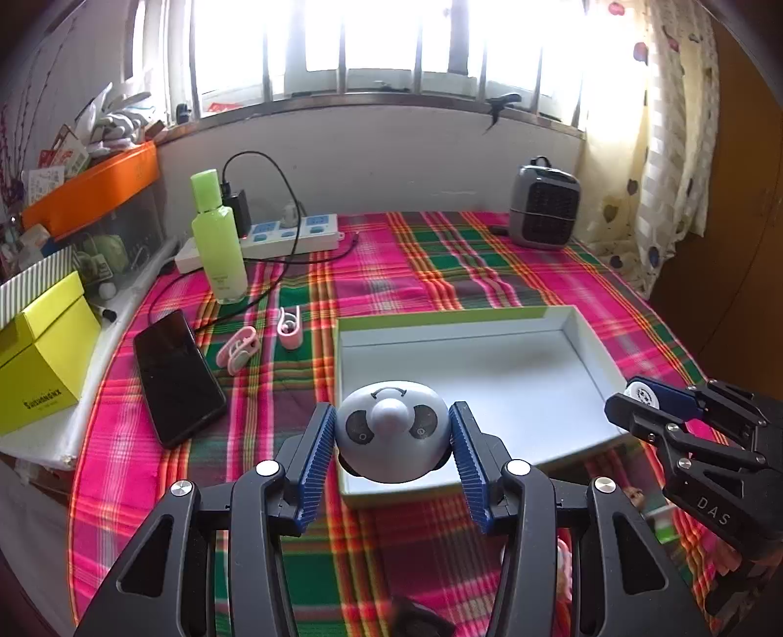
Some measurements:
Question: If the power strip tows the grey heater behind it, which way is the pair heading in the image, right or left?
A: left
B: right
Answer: A: left

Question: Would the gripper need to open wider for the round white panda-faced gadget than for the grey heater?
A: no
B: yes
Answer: A: no

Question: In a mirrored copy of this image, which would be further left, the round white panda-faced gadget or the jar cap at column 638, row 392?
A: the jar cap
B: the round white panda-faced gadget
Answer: A: the jar cap

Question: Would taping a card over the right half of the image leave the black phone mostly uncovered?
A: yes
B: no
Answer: A: yes

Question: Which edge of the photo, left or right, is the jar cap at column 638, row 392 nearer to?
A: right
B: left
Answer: A: right

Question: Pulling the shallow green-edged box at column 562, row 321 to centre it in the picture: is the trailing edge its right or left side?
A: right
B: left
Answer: A: right

